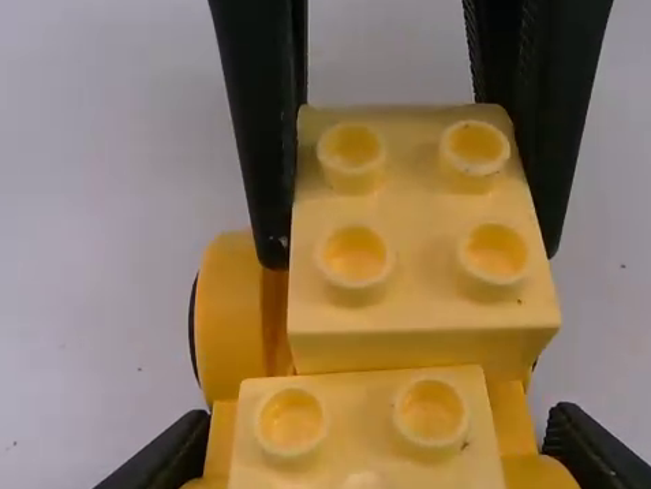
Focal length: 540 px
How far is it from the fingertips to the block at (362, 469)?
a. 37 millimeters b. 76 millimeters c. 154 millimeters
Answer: a
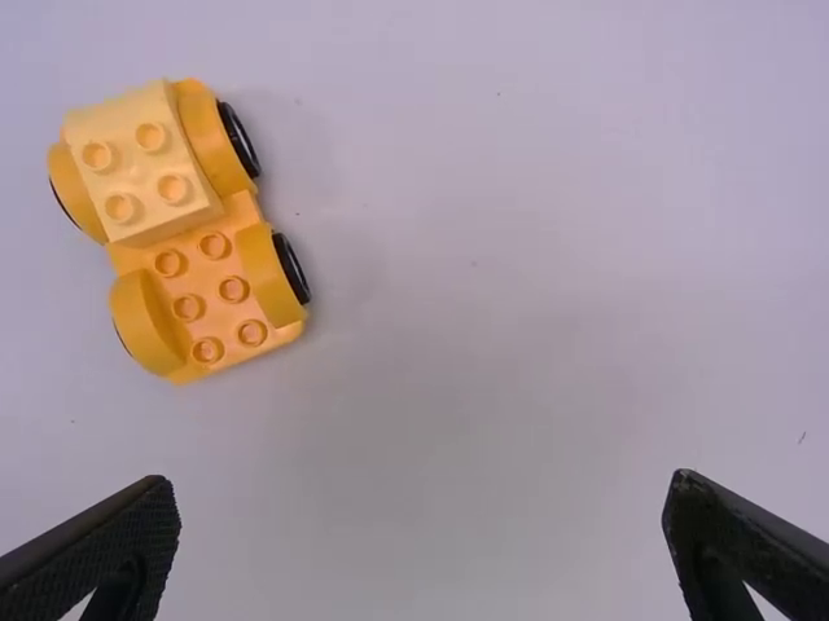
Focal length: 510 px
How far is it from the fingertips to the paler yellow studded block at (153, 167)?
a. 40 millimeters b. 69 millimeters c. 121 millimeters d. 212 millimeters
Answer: c
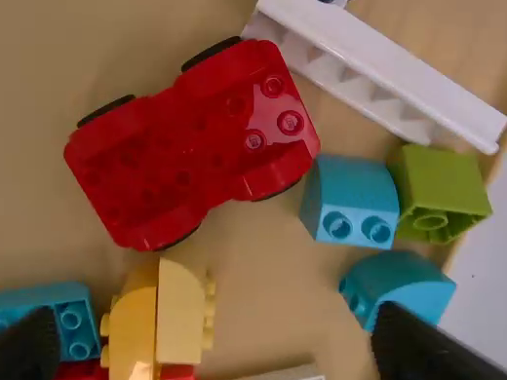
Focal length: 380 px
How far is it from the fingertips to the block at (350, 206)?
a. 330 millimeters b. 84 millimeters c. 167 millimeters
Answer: b
